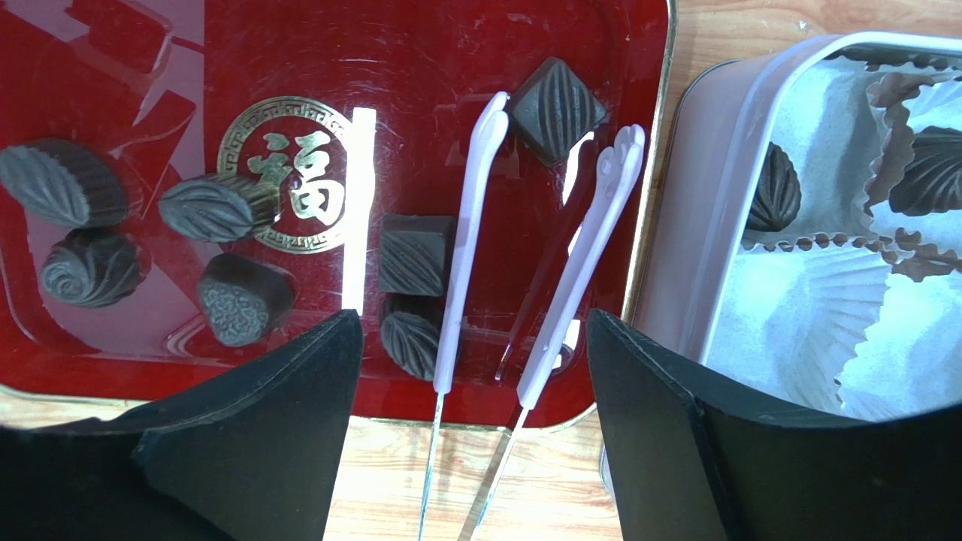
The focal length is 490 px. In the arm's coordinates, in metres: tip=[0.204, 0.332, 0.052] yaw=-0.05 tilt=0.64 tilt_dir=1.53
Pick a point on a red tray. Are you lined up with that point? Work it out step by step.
Red tray: at (282, 68)
Spot straight below the gripper: (474, 292)
Gap right in the picture ~ -0.064 m
Gap up in the picture ~ 0.079 m
Picture right, in the arm's axes = (cos(yaw), sin(yaw)) = (cos(-0.05), sin(-0.05)) = (0.999, -0.050)
Picture up, in the arm's axes = (-sin(yaw), cos(yaw)) = (0.050, 0.999)
Move = gap right * picture right + gap up * picture up = -0.064 * (0.999, -0.050) + 0.079 * (0.050, 0.999) = (-0.060, 0.082) m
New position = tip + move = (0.204, 0.332) + (-0.060, 0.082) = (0.144, 0.414) m
Length of the move = sqrt((-0.060)**2 + 0.082**2) = 0.102 m
Lined up (within 0.02 m)? 0.102 >= 0.02, so no
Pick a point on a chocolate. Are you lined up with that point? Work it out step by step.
Chocolate: at (415, 254)
Spot straight below the gripper: (474, 292)
Gap right in the picture ~ -0.019 m
Gap up in the picture ~ 0.018 m
Picture right, in the arm's axes = (cos(yaw), sin(yaw)) = (cos(-0.05), sin(-0.05)) = (0.999, -0.050)
Picture up, in the arm's axes = (-sin(yaw), cos(yaw)) = (0.050, 0.999)
Move = gap right * picture right + gap up * picture up = -0.019 * (0.999, -0.050) + 0.018 * (0.050, 0.999) = (-0.018, 0.019) m
New position = tip + move = (0.204, 0.332) + (-0.018, 0.019) = (0.186, 0.351) m
Length of the move = sqrt((-0.018)**2 + 0.019**2) = 0.026 m
Lined up (within 0.02 m)? 0.026 >= 0.02, so no
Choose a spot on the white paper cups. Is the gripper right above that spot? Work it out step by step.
White paper cups: at (836, 294)
Spot straight below the gripper: (474, 292)
Gap right in the picture ~ 0.120 m
Gap up in the picture ~ 0.005 m
Picture right, in the arm's axes = (cos(yaw), sin(yaw)) = (cos(-0.05), sin(-0.05)) = (0.999, -0.050)
Picture up, in the arm's axes = (-sin(yaw), cos(yaw)) = (0.050, 0.999)
Move = gap right * picture right + gap up * picture up = 0.120 * (0.999, -0.050) + 0.005 * (0.050, 0.999) = (0.120, -0.001) m
New position = tip + move = (0.204, 0.332) + (0.120, -0.001) = (0.324, 0.331) m
Length of the move = sqrt(0.120**2 + (-0.001)**2) = 0.120 m
Lined up (within 0.02 m)? 0.120 >= 0.02, so no
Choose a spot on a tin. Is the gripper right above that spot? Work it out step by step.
Tin: at (700, 248)
Spot straight below the gripper: (474, 292)
Gap right in the picture ~ 0.065 m
Gap up in the picture ~ 0.024 m
Picture right, in the arm's axes = (cos(yaw), sin(yaw)) = (cos(-0.05), sin(-0.05)) = (0.999, -0.050)
Picture up, in the arm's axes = (-sin(yaw), cos(yaw)) = (0.050, 0.999)
Move = gap right * picture right + gap up * picture up = 0.065 * (0.999, -0.050) + 0.024 * (0.050, 0.999) = (0.066, 0.021) m
New position = tip + move = (0.204, 0.332) + (0.066, 0.021) = (0.270, 0.353) m
Length of the move = sqrt(0.066**2 + 0.021**2) = 0.069 m
Lined up (within 0.02 m)? 0.069 >= 0.02, so no
